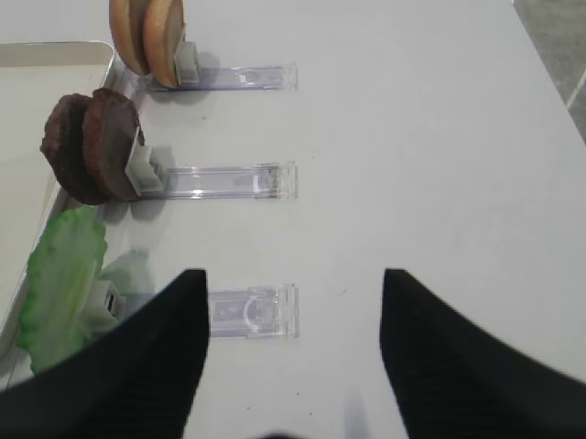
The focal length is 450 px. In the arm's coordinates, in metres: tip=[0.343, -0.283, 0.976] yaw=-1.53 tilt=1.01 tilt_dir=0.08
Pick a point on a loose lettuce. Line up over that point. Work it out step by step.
Loose lettuce: at (59, 275)
Going straight down, the gripper lands at: (307, 428)
Offset right in the image ~ -0.131 m
Offset up in the image ~ 0.060 m
Image right, in the arm's axes = (cos(yaw), sin(yaw)) = (cos(-1.53), sin(-1.53)) = (0.041, -0.999)
Image up, in the arm's axes = (-sin(yaw), cos(yaw)) = (0.999, 0.041)
Move = offset right * image right + offset up * image up = -0.131 * (0.041, -0.999) + 0.060 * (0.999, 0.041) = (0.055, 0.133) m
Target = tip + move = (0.343, -0.283) + (0.055, 0.133) = (0.398, -0.150) m
Length of the move = sqrt(0.055**2 + 0.133**2) = 0.144 m
Lined up before moving (within 0.02 m)? 0.144 >= 0.02, so no
